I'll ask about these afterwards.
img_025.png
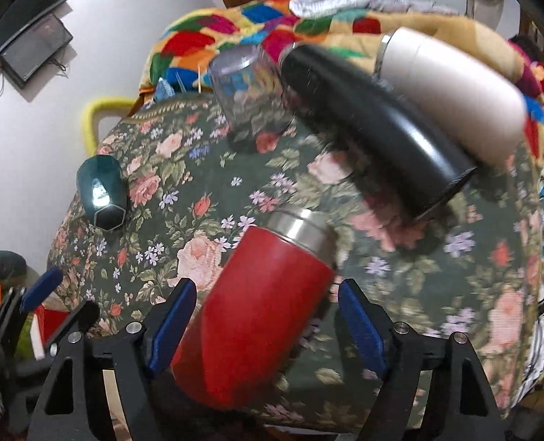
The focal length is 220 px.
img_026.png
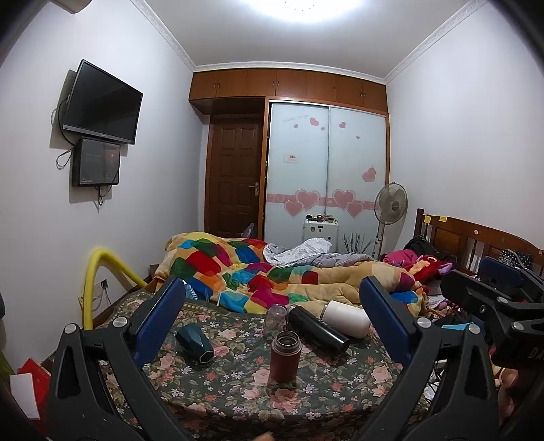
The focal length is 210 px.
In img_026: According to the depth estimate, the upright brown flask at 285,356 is 32.9 centimetres from the camera.
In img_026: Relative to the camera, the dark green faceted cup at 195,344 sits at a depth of 38.8 centimetres.
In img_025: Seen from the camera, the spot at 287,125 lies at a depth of 21.3 centimetres.
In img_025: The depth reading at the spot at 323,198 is 17.3 centimetres.
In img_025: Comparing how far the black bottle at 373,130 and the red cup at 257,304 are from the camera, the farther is the black bottle.
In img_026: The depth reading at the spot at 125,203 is 137.9 centimetres.
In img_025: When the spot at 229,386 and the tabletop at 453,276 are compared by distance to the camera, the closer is the spot at 229,386.
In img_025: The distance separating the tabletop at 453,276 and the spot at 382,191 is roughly 8.8 centimetres.
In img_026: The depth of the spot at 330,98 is 218.7 centimetres.
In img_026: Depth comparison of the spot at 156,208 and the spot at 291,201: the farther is the spot at 291,201.
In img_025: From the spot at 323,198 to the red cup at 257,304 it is 10.2 centimetres.
